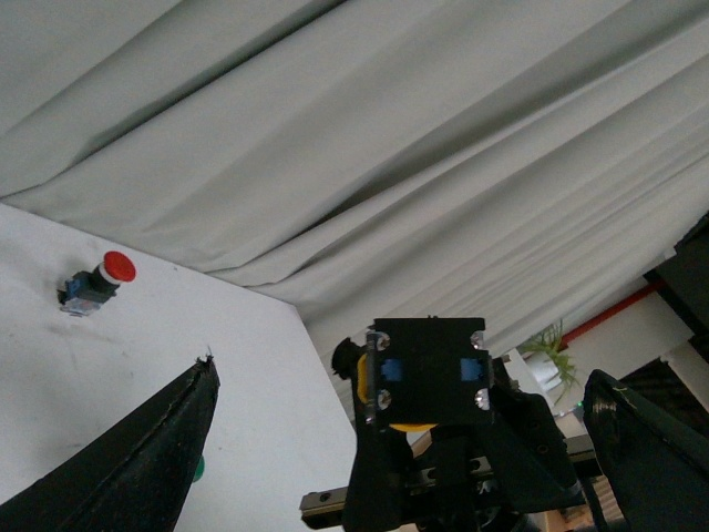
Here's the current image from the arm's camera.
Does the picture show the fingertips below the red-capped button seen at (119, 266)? yes
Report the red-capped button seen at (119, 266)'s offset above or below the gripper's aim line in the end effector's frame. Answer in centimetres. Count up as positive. -15.2
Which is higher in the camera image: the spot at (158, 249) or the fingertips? the spot at (158, 249)
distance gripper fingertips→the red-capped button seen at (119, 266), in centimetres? 43.2
